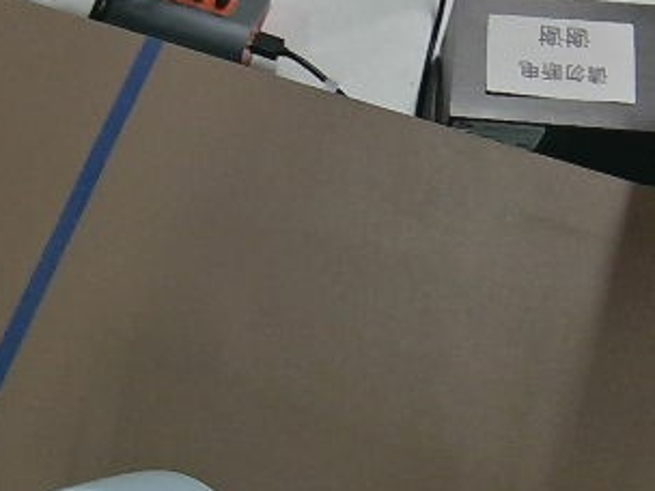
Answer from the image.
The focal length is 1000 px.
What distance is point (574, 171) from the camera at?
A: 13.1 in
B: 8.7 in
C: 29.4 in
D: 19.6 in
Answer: D
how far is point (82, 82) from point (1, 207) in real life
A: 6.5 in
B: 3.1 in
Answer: B
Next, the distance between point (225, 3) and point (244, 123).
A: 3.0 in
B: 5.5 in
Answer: B
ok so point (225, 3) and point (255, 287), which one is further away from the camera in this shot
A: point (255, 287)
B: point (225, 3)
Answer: B
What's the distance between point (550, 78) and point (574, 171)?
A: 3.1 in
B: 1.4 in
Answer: A
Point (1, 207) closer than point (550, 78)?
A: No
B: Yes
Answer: B
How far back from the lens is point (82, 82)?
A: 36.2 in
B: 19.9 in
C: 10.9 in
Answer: B
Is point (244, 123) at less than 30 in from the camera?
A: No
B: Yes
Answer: B
